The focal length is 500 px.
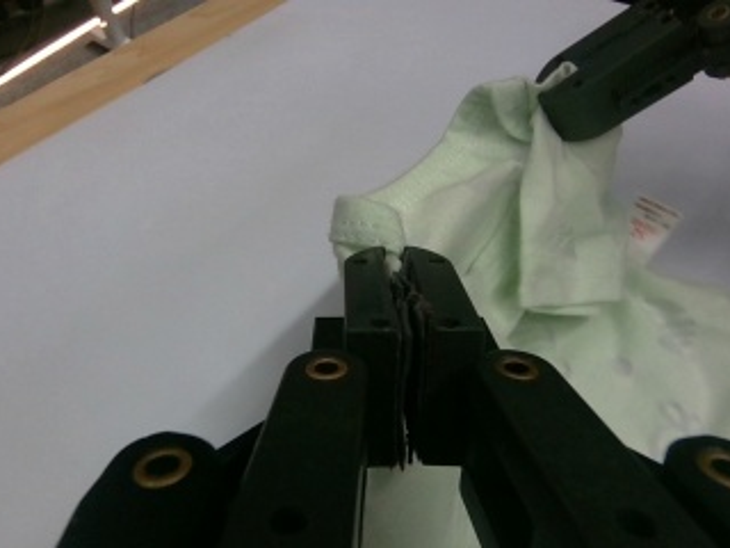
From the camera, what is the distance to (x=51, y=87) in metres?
0.373

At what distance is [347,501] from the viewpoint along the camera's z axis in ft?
0.167

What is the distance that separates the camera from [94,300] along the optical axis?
0.732 ft

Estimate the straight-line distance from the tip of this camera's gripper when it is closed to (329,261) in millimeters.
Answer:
123

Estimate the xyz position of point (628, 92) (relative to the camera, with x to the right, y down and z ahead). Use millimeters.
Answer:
(79, -55, 151)

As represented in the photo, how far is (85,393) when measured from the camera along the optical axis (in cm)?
19.5

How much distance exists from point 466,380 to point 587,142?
116 mm

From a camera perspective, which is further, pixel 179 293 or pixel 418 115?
pixel 418 115

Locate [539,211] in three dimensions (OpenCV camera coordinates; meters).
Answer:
(0.053, -0.019, 0.154)

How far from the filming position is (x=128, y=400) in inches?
7.59

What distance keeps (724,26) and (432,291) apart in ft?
0.390

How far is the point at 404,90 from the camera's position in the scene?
0.321 m

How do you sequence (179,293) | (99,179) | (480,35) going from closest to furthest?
(179,293), (99,179), (480,35)

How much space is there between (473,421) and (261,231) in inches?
7.43

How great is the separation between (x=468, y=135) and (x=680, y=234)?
0.461 feet

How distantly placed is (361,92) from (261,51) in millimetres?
93

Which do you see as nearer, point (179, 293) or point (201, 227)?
point (179, 293)

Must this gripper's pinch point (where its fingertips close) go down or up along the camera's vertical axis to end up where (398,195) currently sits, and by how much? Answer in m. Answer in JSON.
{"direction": "up", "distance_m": 0.032}

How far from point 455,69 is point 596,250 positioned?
0.699 ft

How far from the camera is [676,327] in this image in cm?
20.1

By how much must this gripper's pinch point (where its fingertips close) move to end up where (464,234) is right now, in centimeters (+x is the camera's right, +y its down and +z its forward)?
(2.4, -2.0, 3.7)

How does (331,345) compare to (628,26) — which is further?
(628,26)

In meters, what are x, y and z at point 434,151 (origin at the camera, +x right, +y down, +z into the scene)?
(0.023, -0.041, 0.166)

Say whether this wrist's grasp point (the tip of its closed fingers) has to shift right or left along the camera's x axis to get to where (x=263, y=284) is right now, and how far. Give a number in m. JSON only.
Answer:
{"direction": "left", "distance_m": 0.052}

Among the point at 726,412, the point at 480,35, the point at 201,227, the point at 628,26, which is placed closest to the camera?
the point at 628,26

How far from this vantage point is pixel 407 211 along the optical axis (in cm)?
15.1

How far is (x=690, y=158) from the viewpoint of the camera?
27.5 centimetres
